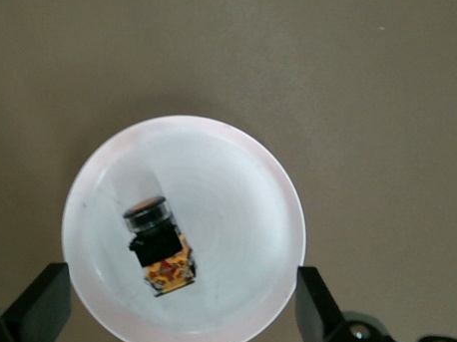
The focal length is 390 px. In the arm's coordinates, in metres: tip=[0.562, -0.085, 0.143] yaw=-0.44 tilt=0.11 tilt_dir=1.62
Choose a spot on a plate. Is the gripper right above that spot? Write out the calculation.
Plate: at (229, 184)
Going straight down, the gripper lands at: (206, 207)
Error right in the image: about 0.018 m
Error up in the image: about 0.017 m
Image right, in the arm's axes = (cos(yaw), sin(yaw)) = (cos(-0.44), sin(-0.44)) = (0.905, -0.426)
Image up, in the arm's axes = (-sin(yaw), cos(yaw)) = (0.426, 0.905)
Move = error right * image right + error up * image up = 0.018 * (0.905, -0.426) + 0.017 * (0.426, 0.905) = (0.024, 0.008) m
Target = tip + move = (0.562, -0.085) + (0.024, 0.008) = (0.586, -0.077) m
Distance to move = sqrt(0.024^2 + 0.008^2) = 0.025 m
Lined up (within 0.02 m)? 0.025 >= 0.02, so no
